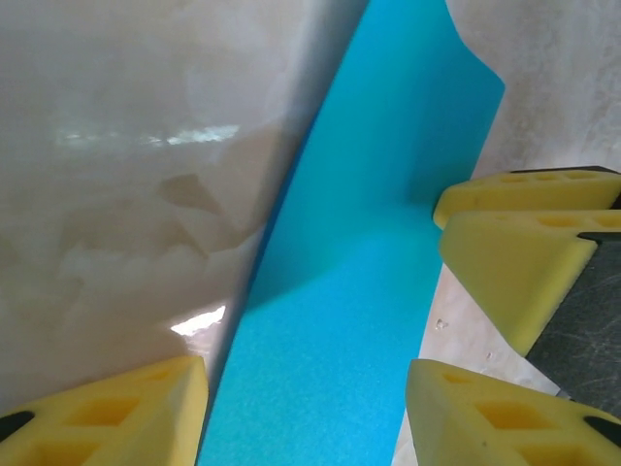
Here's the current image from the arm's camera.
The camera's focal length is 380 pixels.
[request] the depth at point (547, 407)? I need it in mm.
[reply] Roughly 66 millimetres.
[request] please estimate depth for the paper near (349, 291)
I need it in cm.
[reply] Roughly 12.6 centimetres.
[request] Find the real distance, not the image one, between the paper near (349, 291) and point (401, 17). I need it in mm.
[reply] Best guess: 85 millimetres.
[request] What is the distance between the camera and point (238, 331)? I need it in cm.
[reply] The camera is 10.1 centimetres from point (238, 331).
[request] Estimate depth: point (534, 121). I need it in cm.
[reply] Maybe 19.5 centimetres.
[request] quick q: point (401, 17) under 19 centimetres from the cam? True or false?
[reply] true
